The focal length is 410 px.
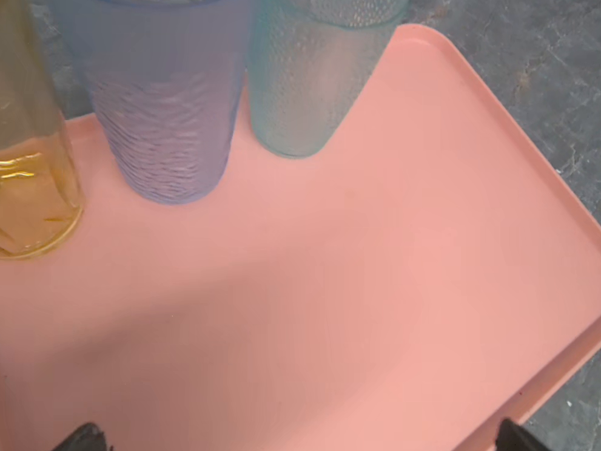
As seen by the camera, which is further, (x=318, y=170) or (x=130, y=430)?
(x=318, y=170)

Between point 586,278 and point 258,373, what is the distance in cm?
24.3

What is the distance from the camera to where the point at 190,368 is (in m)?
0.218

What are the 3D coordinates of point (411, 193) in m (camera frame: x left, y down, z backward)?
(-0.080, -0.021, -0.291)

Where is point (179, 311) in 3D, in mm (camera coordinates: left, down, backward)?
(67, 44, -227)

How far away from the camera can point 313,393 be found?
0.739 ft

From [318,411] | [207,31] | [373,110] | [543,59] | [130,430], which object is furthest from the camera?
[543,59]

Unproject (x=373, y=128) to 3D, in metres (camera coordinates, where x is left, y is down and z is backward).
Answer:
(-0.056, -0.069, -0.309)

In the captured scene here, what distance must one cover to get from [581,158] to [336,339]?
0.896ft

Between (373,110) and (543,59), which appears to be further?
(543,59)

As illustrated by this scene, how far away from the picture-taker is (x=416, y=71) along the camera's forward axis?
0.343 metres

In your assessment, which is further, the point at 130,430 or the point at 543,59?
the point at 543,59

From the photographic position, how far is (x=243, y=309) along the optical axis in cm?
23.5

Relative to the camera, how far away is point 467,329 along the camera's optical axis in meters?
0.260

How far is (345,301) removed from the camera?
250mm

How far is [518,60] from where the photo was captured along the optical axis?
38.4 centimetres

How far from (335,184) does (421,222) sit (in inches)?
2.54

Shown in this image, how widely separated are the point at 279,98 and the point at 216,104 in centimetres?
5.5

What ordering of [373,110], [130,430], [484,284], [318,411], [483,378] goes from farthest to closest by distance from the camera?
[373,110] → [484,284] → [483,378] → [318,411] → [130,430]

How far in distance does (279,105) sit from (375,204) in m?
0.096

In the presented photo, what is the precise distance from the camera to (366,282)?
258 millimetres

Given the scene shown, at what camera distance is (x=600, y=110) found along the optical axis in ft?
1.250

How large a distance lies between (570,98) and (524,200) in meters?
0.142
